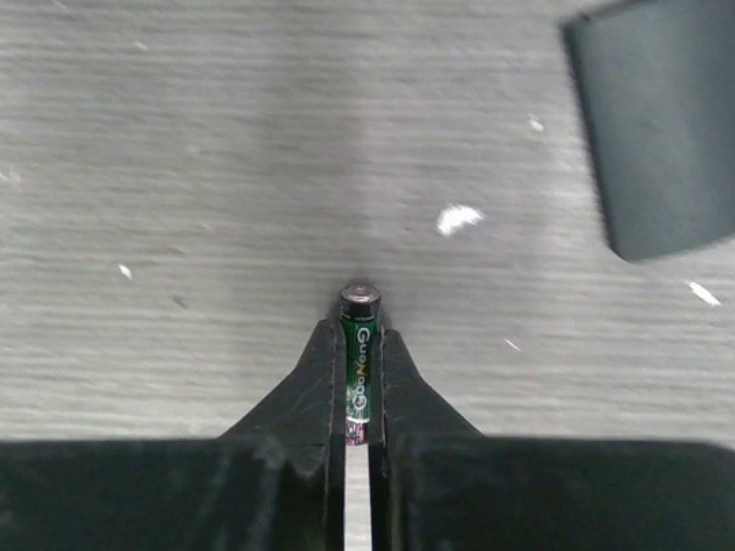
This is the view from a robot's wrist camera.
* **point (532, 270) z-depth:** 14.4 centimetres.
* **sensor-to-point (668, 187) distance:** 13.1 centimetres.
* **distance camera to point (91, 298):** 15.1 centimetres.
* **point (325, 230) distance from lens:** 14.2 centimetres.
